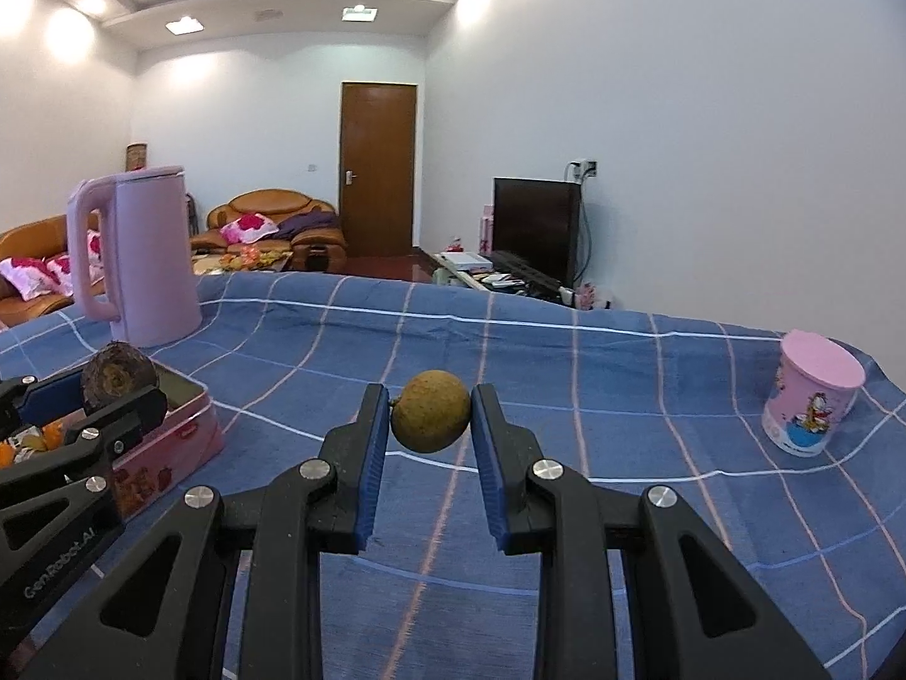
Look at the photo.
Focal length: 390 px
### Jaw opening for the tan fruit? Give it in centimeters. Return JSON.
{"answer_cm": 2.2}

